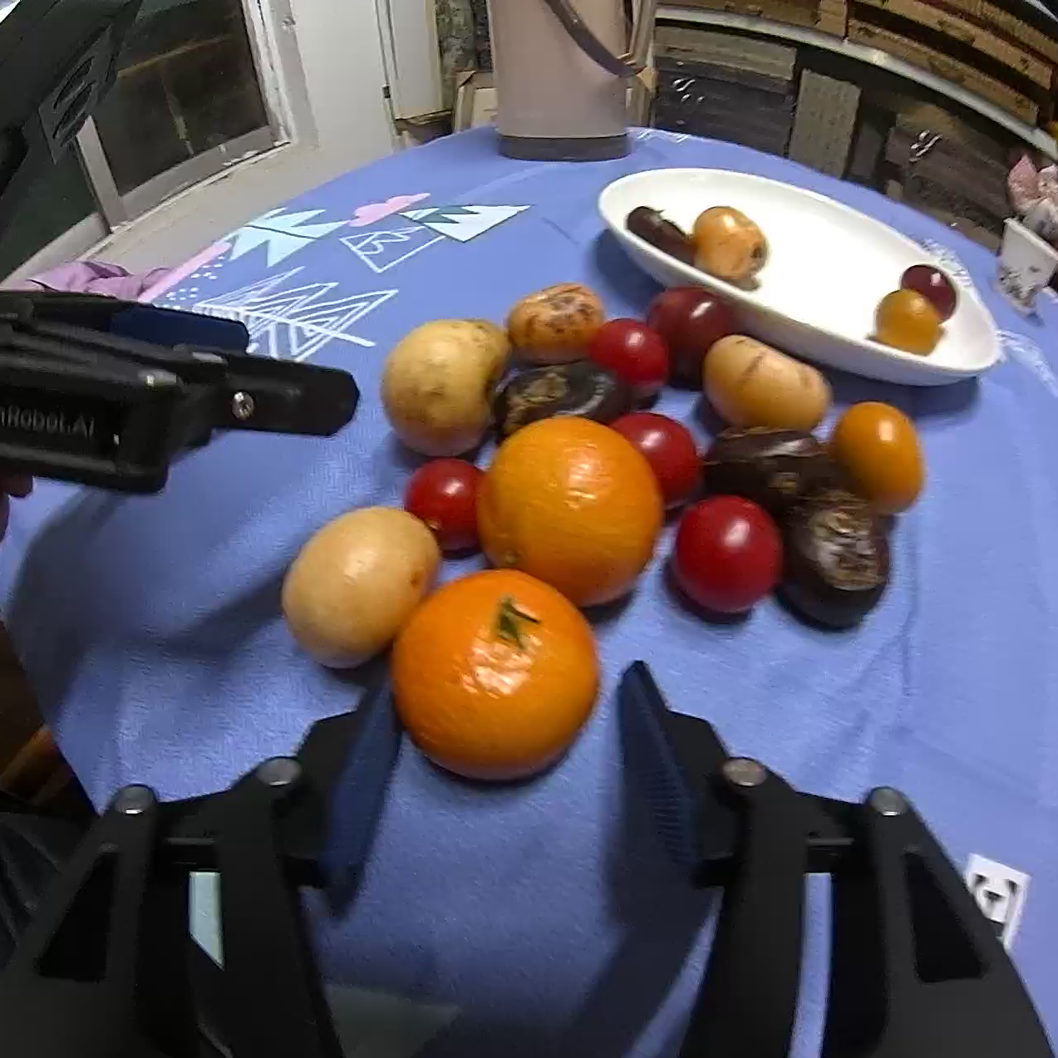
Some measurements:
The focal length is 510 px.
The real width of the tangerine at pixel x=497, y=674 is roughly 1.7 inches.
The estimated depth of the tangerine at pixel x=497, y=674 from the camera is 3.7 inches.
